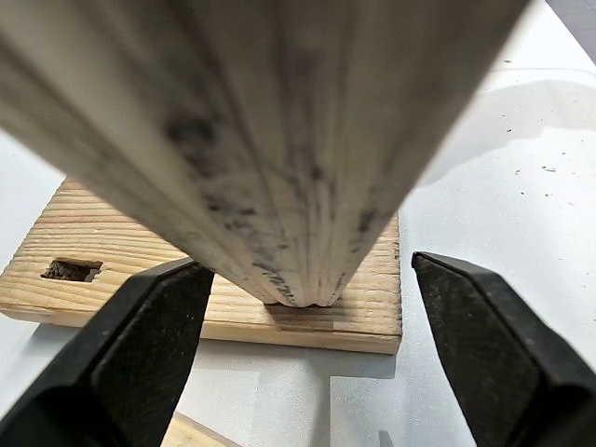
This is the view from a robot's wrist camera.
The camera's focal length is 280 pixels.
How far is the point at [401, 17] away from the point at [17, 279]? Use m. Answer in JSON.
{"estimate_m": 0.233}

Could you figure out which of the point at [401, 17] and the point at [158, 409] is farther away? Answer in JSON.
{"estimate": "point at [158, 409]"}

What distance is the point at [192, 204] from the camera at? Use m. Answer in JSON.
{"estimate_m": 0.046}

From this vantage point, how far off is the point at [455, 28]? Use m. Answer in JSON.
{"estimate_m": 0.029}

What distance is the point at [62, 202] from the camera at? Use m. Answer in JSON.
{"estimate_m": 0.177}

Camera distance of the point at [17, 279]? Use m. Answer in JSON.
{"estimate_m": 0.167}

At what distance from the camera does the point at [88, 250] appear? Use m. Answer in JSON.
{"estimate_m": 0.172}

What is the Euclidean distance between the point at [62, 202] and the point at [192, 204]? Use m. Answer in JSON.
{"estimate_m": 0.188}

